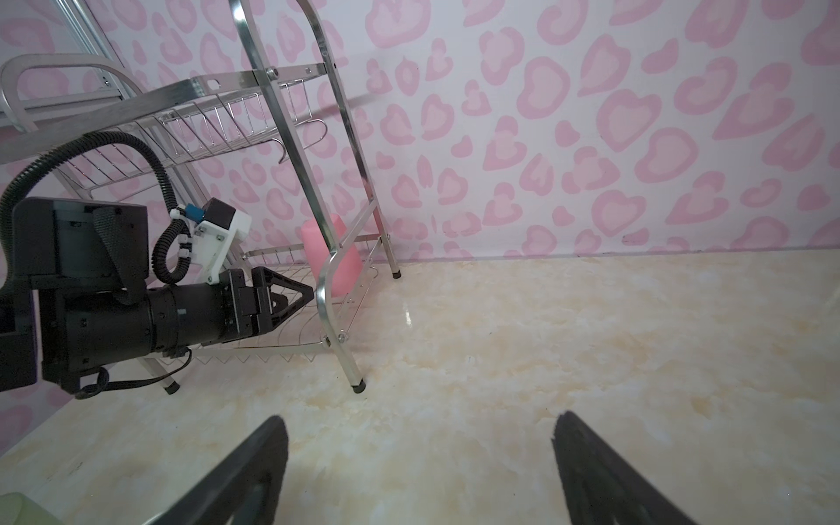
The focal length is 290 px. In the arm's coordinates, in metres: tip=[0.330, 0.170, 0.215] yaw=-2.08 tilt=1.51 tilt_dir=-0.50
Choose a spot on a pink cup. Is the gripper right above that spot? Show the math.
Pink cup: at (313, 241)
Going straight down, the gripper lands: below the image
Gap right in the image ≈ -0.167 m
Gap up in the image ≈ 0.335 m
Image right, in the arm's axes = (cos(yaw), sin(yaw)) = (cos(-2.08), sin(-2.08)) = (-0.487, -0.873)
Image up, in the arm's axes = (-sin(yaw), cos(yaw)) = (0.873, -0.487)
Move = gap right * image right + gap up * image up = -0.167 * (-0.487, -0.873) + 0.335 * (0.873, -0.487) = (0.374, -0.017) m
Goal = tip + move = (0.330, 0.170) + (0.374, -0.017) = (0.704, 0.153) m
Distance to move = sqrt(0.374^2 + (-0.017)^2) = 0.374 m
Lined up (within 0.02 m)? 0.374 >= 0.02, so no
